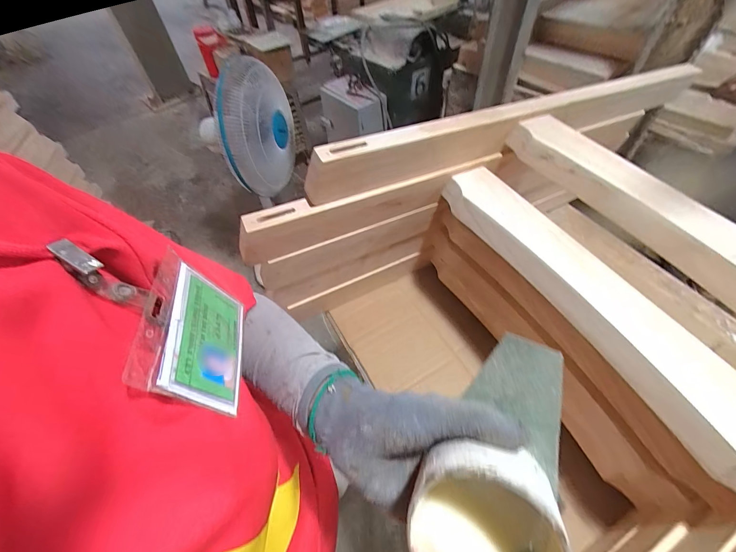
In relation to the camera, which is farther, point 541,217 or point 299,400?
point 541,217

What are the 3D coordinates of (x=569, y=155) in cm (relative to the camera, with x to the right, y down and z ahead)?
(26.4, -15.8, 42.0)

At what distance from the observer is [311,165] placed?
374 millimetres

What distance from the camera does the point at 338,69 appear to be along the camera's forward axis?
1774 millimetres

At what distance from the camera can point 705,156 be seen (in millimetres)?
866

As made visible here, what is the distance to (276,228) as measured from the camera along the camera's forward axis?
0.404 m

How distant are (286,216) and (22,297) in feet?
0.908

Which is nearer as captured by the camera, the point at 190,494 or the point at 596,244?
the point at 190,494

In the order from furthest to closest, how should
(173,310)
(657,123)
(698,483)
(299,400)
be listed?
(657,123)
(698,483)
(299,400)
(173,310)

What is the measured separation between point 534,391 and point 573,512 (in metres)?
0.363

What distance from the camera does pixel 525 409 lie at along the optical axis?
0.655 ft

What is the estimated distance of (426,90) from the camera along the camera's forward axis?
1.623m

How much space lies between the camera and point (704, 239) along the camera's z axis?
12.53 inches

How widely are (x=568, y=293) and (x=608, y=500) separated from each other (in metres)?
0.286

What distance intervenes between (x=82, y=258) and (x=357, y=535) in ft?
4.010

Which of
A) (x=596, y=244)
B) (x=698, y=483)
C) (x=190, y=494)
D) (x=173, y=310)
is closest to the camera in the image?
(x=190, y=494)

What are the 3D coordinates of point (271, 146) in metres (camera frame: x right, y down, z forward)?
(-0.343, -0.461, 1.138)

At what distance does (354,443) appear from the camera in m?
0.214

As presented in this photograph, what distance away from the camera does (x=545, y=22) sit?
1017 mm

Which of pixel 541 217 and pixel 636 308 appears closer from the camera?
pixel 636 308

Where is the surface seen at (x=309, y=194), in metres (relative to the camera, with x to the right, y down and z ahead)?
(-0.073, -0.103, 0.400)

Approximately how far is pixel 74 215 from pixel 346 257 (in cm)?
35.7

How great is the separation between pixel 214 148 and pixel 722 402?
1.401 m
